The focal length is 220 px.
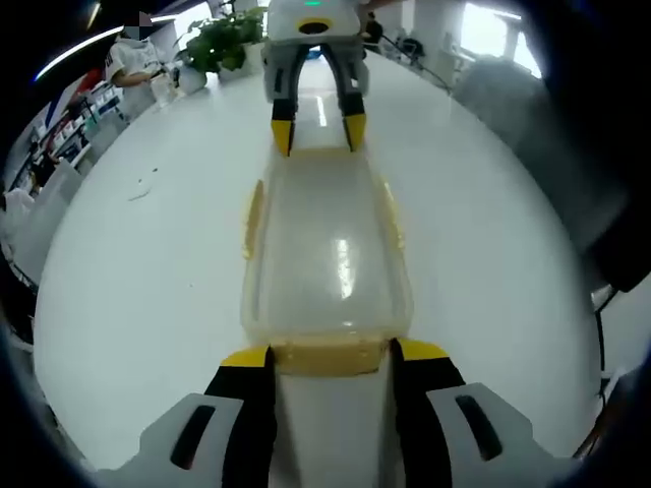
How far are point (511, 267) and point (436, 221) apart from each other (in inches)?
3.42

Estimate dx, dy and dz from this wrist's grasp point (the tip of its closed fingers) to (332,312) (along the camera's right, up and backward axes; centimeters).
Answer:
(0.3, 0.6, -0.9)

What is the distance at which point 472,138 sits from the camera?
0.835ft

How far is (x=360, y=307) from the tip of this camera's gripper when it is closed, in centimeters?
2.5

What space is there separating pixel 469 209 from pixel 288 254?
172mm

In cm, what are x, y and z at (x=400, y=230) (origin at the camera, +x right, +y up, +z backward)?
(5.4, 1.1, -16.5)

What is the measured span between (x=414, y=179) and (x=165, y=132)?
1.689ft

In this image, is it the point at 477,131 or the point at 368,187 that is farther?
the point at 477,131

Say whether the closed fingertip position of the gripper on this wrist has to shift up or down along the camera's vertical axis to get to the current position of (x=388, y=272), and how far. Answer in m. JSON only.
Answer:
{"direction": "up", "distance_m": 0.030}

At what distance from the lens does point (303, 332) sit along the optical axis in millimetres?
118

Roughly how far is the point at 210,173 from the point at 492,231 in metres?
0.31

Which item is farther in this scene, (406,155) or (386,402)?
(406,155)

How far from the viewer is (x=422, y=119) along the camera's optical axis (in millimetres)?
277

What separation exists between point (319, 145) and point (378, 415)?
25.8 cm

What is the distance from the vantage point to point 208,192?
19.9cm

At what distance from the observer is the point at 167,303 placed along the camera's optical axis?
13.6 cm

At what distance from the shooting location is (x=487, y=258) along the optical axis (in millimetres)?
150

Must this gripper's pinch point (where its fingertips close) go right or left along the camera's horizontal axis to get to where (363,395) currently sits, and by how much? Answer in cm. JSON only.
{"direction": "right", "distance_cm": 2.2}

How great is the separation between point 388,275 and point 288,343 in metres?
0.08

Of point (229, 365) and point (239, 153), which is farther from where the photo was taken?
point (239, 153)

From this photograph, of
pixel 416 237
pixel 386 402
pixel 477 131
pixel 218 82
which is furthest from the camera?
pixel 218 82

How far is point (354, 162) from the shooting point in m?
0.21

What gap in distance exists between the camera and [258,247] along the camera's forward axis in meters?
0.16

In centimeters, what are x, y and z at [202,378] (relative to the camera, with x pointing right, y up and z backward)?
(-8.9, -9.4, -10.8)

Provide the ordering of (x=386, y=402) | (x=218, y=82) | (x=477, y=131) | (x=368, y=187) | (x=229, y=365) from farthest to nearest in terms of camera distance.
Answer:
(x=218, y=82)
(x=477, y=131)
(x=368, y=187)
(x=386, y=402)
(x=229, y=365)

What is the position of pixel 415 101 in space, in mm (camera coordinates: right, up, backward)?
(160, 272, -323)

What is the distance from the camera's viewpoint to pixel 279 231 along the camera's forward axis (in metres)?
0.16
